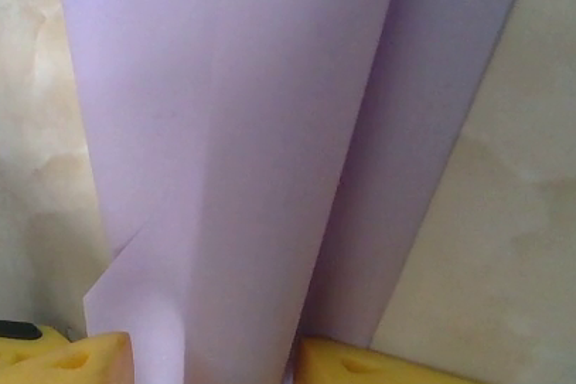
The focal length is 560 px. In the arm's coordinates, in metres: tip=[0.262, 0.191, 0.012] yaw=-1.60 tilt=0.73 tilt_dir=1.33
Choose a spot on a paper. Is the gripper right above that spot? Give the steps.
Paper: pixel (222, 48)
Spot straight below the gripper: (229, 361)
Offset right in the picture: about 0.005 m
Offset up in the picture: about 0.053 m
Picture right, in the arm's axes = (cos(yaw), sin(yaw)) = (cos(-1.60), sin(-1.60)) = (-0.029, -1.000)
Picture up, in the arm's axes = (-sin(yaw), cos(yaw)) = (1.000, -0.029)
Move = offset right * picture right + offset up * picture up = 0.005 * (-0.029, -1.000) + 0.053 * (1.000, -0.029) = (0.053, -0.007) m
Goal = tip + move = (0.262, 0.191) + (0.053, -0.007) = (0.315, 0.184) m
Distance to move = sqrt(0.053^2 + (-0.007)^2) = 0.053 m
Lined up (within 0.02 m)? 0.053 >= 0.02, so no
